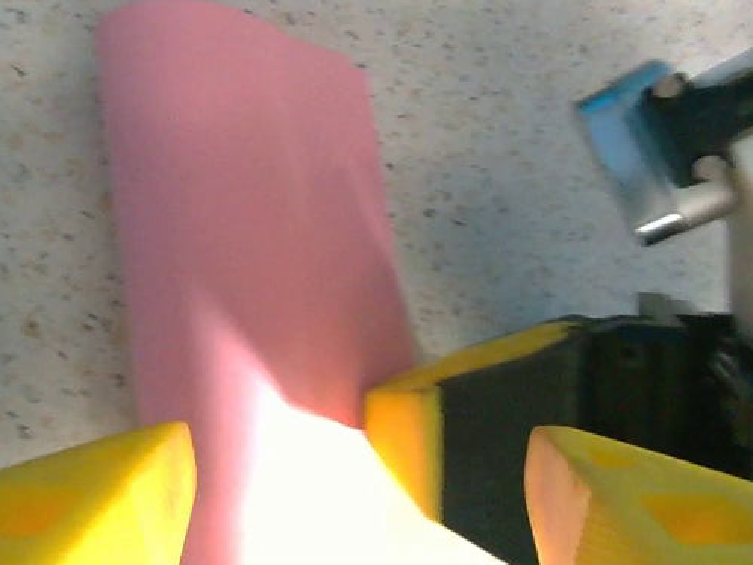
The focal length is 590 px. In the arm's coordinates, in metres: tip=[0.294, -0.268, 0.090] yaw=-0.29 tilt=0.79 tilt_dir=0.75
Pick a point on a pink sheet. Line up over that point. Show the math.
Pink sheet: at (267, 315)
Spot straight below the gripper: (232, 413)
Offset right in the picture ≈ 0.010 m
Offset up in the picture ≈ 0.026 m
Picture right, in the arm's axes = (cos(yaw), sin(yaw)) = (cos(-0.29), sin(-0.29)) = (0.958, -0.286)
Picture up, in the arm's axes = (-sin(yaw), cos(yaw)) = (0.286, 0.958)
Move = offset right × picture right + offset up × picture up = 0.010 × (0.958, -0.286) + 0.026 × (0.286, 0.958) = (0.017, 0.022) m
Goal = tip + move = (0.294, -0.268) + (0.017, 0.022) = (0.311, -0.246) m
Length of the move = √(0.017² + 0.022²) = 0.028 m
Lined up before the move (within 0.02 m)? 0.028 ≥ 0.02, so no
